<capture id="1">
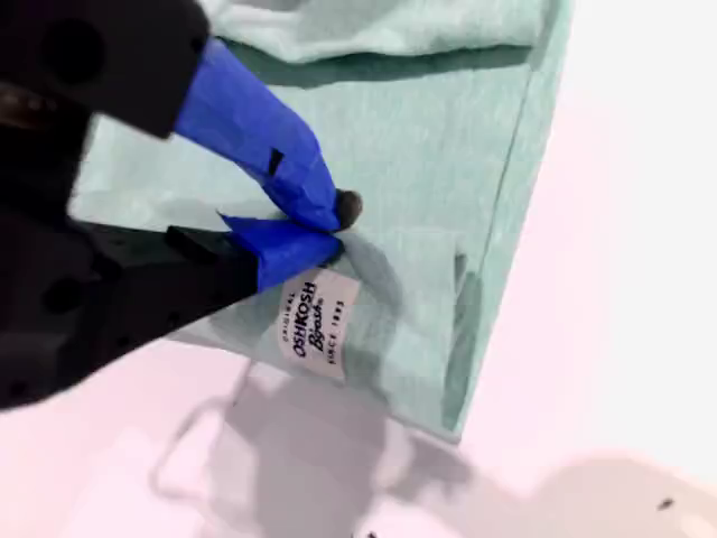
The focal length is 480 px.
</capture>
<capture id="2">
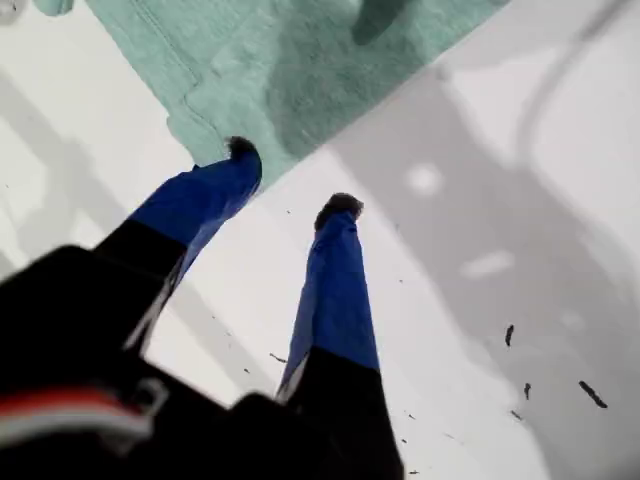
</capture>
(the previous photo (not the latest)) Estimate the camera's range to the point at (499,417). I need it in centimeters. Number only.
11.1
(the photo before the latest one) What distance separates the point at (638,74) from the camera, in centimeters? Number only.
10.8
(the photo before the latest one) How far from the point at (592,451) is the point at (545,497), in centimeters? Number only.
1.5
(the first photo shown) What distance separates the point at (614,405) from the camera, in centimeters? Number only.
10.1
